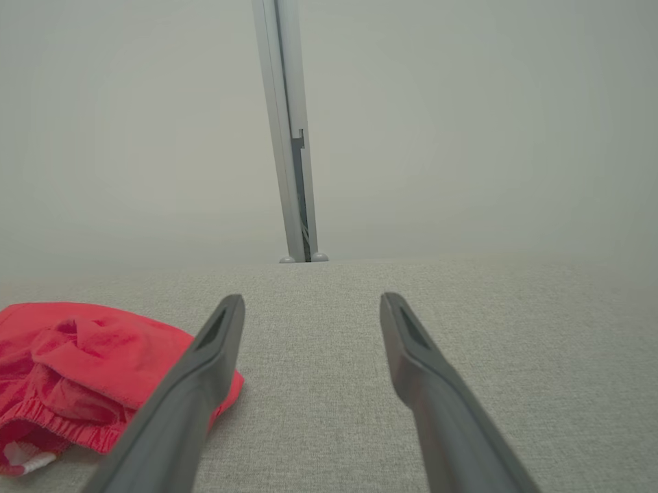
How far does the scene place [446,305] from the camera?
34.1cm

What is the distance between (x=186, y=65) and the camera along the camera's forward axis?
615mm

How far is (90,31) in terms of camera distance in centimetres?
58.9

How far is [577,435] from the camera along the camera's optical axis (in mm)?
206

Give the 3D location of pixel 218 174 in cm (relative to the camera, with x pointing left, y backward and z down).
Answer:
(22.9, -69.5, -14.7)

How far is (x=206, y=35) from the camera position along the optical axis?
0.597 meters

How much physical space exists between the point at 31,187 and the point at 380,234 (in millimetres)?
775

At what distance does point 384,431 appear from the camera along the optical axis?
8.31 inches

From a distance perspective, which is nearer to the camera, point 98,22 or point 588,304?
point 588,304

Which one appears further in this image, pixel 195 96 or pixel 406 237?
pixel 406 237

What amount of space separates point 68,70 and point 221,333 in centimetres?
78.4

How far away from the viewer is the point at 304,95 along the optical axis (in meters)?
0.644

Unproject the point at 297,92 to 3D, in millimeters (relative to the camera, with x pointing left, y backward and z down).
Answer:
(59, -642, -284)

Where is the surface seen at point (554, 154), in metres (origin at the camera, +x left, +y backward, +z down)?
(-0.423, -0.671, -0.173)

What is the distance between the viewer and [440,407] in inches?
2.71

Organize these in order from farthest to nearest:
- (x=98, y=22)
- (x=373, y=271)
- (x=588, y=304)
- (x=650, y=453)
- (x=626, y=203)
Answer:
(x=626, y=203) > (x=98, y=22) > (x=373, y=271) > (x=588, y=304) > (x=650, y=453)

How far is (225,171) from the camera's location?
2.273 feet

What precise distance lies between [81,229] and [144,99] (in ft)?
1.122

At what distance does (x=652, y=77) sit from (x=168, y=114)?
86.5cm

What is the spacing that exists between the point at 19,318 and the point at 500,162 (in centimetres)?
76.6

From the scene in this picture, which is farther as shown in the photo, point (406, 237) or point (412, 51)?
point (406, 237)

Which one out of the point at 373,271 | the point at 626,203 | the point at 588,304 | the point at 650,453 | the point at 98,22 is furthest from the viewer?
the point at 626,203

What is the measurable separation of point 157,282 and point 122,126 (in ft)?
1.340
